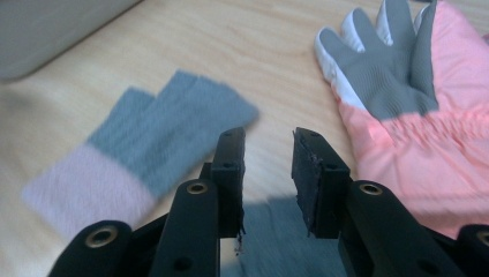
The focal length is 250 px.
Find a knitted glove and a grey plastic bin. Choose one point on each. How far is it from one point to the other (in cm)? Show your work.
Knitted glove: pixel (156, 143), depth ≈ 18.5 cm
Grey plastic bin: pixel (52, 29), depth ≈ 25.7 cm
Offset in the image plane ≈ 17.7 cm
Depth offset = 25.7 - 18.5 = 7.2 cm
Total distance = sqrt(offset in the image plane^2 + depth offset^2) = sqrt(17.7^2 + 7.2^2) = 19.1 cm
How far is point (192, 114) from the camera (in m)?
0.199
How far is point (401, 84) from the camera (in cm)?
16.1
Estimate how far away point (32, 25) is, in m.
0.243
